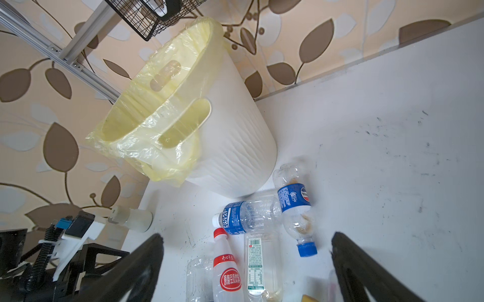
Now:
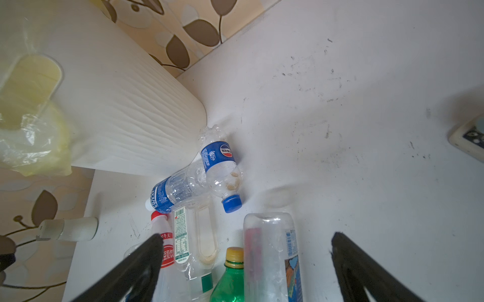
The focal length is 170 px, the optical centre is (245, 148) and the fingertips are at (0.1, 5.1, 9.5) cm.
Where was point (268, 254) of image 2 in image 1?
out of view
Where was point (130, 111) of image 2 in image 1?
[236, 143]
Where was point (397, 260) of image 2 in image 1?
out of view
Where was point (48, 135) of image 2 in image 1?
[186, 156]
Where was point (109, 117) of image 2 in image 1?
[222, 146]
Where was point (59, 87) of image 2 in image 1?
[205, 122]
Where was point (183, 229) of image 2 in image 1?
[259, 260]
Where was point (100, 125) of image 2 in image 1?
[215, 151]
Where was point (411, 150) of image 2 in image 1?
out of view
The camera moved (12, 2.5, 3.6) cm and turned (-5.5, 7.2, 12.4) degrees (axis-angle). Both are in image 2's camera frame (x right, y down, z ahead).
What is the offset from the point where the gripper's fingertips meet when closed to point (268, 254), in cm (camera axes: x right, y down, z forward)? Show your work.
In image 1: out of view, so can't triangulate
Estimated depth ≈ 20.4 cm
Right of the camera ≈ 2.8 cm
Down from the camera ≈ 11.9 cm
From the fingertips = (right, down, depth) - fingertips = (2.8, 11.9, 20.4) - (0.1, 5.1, 9.5) = (2.7, 6.8, 10.9) cm
Between the fingers? no
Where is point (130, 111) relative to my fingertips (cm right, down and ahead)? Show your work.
In image 1: (236, 143)
Lens distortion: small
Corrected for the turn = (236, 143) rotated by (5.5, -7.2, -12.4) degrees = (212, 131)
Parallax in x = 212 - 130 = 82 px
Pixels from centre = 212 - 245 = -33 px
Depth = (focal length × move right - pixels from centre × move ahead) / parallax = (170 × 12 - (-33) × 3.6) / 82 = (2040 - (-118.8)) / 82 = 2158.8 / 82 = 26.3 cm
Right of the camera ≈ -17.9 cm
Down from the camera ≈ -5.3 cm
From the fingertips = (right, down, depth) - fingertips = (-17.9, -5.3, 26.3) - (0.1, 5.1, 9.5) = (-18.0, -10.4, 16.8) cm
Between the fingers? no
